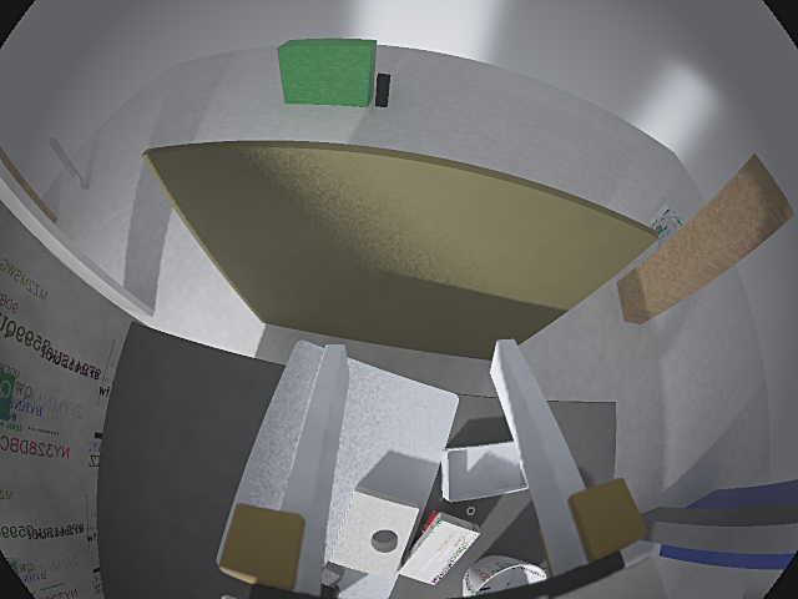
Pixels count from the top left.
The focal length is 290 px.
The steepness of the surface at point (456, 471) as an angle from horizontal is 0°.
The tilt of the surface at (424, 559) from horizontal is 20°.
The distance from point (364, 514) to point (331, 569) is 11.5 cm.
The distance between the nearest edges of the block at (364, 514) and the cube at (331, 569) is 1.9 cm.
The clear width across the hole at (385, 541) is 3.9 cm.
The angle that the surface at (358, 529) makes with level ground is 0°.
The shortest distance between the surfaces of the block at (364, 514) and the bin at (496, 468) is 4.3 cm.
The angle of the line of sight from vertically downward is 26°.
